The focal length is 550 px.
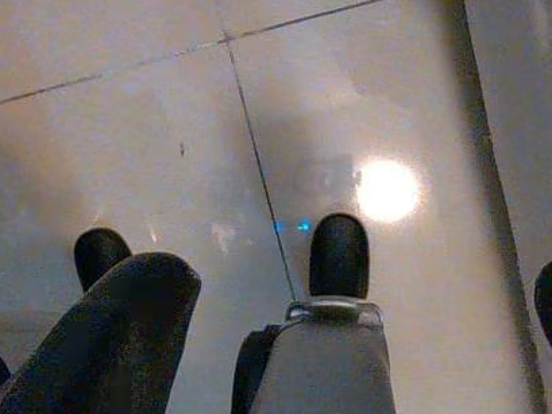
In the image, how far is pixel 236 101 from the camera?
0.62m

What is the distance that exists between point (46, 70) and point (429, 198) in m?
0.46

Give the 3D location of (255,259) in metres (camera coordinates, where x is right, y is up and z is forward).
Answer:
(-0.023, -0.062, 0.645)

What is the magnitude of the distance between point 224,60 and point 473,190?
0.31 m

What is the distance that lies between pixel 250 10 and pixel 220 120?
12.4 centimetres

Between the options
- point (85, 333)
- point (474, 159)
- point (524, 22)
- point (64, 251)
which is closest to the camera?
point (85, 333)

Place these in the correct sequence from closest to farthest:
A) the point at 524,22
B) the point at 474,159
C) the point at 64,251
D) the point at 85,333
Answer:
1. the point at 85,333
2. the point at 524,22
3. the point at 474,159
4. the point at 64,251

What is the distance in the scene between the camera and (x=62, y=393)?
0.07m

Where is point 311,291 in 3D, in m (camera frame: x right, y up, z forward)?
(0.041, -0.099, 0.634)

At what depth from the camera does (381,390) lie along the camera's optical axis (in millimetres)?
232

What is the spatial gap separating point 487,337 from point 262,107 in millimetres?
372

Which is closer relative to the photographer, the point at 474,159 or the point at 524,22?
the point at 524,22

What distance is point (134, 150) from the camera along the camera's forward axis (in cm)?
64.8

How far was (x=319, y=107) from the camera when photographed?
613 mm

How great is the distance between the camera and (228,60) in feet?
2.04

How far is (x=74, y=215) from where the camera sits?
0.67 meters

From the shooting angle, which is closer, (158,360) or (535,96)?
(158,360)

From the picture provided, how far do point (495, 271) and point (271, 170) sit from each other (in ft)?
0.92

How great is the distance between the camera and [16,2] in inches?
25.38

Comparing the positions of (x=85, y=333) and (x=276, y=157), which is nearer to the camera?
(x=85, y=333)

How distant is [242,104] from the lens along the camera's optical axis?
2.050ft

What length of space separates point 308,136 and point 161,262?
1.739 ft

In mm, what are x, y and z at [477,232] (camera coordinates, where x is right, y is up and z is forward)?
(228, -29, 602)
